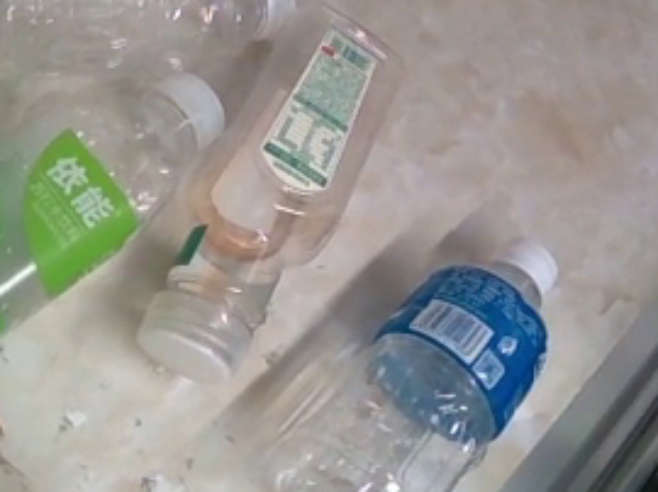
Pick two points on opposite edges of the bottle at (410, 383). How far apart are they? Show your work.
Physical size ≈ 5.9 cm
Endpoints: (366, 351), (488, 440)
Size in the image = √((488 - 366)² + (440 - 351)²) = 151 px
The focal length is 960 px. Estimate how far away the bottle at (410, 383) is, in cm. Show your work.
Distance from the camera = focal length · physical size / size in the image = 960 · 5.9 / 151 = 37.5 cm
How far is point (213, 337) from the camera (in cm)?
34.8
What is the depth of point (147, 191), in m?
0.353
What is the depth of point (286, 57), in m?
0.402
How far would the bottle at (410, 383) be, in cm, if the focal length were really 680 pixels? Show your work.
Distance from the camera = focal length · physical size / size in the image = 680 · 5.9 / 151 = 26.6 cm
